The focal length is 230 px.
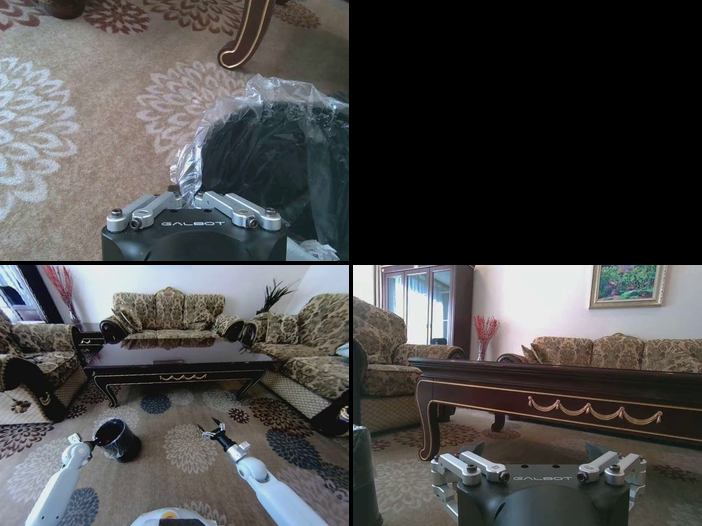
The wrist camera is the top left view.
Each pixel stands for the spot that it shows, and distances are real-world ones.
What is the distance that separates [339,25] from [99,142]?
4.223ft

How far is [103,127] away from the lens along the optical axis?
1.627 ft

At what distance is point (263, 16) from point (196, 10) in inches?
16.03

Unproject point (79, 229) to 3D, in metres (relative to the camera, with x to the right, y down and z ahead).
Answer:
(-0.154, 0.162, 0.367)

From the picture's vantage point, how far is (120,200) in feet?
1.34

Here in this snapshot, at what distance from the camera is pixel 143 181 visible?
441 millimetres

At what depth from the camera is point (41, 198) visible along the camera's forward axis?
38.2cm

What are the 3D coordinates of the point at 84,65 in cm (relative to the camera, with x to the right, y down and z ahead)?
(-23.4, -16.9, 59.8)

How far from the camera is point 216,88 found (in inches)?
25.67

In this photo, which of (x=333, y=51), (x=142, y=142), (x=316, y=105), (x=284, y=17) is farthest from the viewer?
(x=284, y=17)

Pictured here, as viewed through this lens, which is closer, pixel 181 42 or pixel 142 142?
pixel 142 142

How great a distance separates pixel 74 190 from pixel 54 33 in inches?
19.09

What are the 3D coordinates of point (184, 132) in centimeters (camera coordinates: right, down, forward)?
(2.2, 0.4, 53.5)

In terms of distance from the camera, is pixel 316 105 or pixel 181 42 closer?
pixel 316 105

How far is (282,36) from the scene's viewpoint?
938 millimetres

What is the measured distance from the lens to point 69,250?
0.35 metres

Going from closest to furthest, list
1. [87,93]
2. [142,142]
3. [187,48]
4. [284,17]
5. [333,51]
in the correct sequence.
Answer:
[142,142] < [87,93] < [187,48] < [333,51] < [284,17]

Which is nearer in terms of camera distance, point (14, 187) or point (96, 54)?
point (14, 187)

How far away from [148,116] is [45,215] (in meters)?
0.29

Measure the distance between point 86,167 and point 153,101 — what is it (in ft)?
0.76

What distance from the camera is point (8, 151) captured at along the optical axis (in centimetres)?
41.9

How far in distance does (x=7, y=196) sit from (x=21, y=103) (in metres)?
0.21

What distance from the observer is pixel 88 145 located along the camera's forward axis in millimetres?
461
